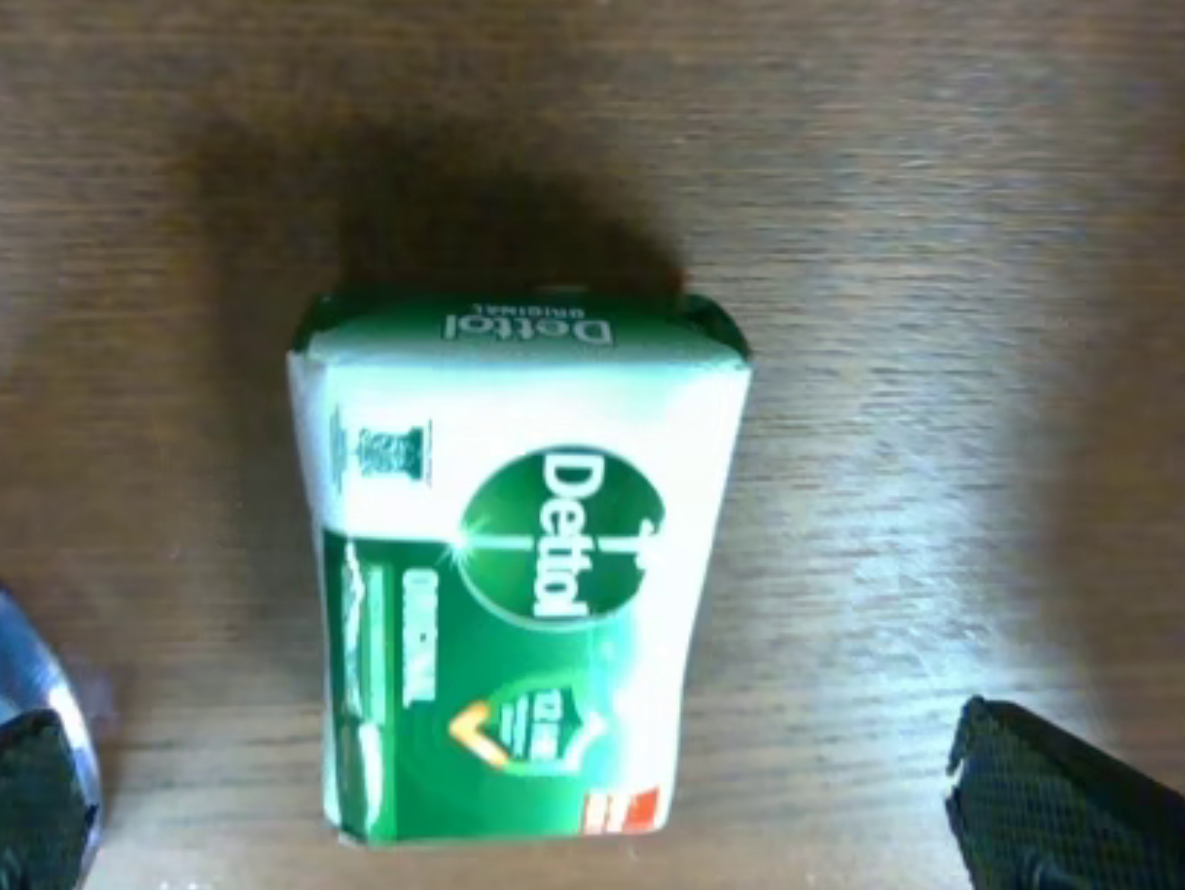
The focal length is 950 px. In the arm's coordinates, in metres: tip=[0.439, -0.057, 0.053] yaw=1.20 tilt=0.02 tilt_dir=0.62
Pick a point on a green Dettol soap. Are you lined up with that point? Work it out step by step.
Green Dettol soap: pixel (515, 418)
Going straight down, the gripper lands at: (517, 566)
Gap right in the picture ~ -0.001 m
Gap up in the picture ~ 0.021 m
Picture right, in the arm's axes = (cos(yaw), sin(yaw)) = (cos(1.20), sin(1.20)) = (0.362, 0.932)
Picture up, in the arm's axes = (-sin(yaw), cos(yaw)) = (-0.932, 0.362)
Move = gap right * picture right + gap up * picture up = -0.001 * (0.362, 0.932) + 0.021 * (-0.932, 0.362) = (-0.020, 0.007) m
New position = tip + move = (0.439, -0.057) + (-0.020, 0.007) = (0.419, -0.050) m
Distance to move = sqrt((-0.020)**2 + 0.007**2) = 0.021 m
Lined up (within 0.02 m)? 0.021 >= 0.02, so no
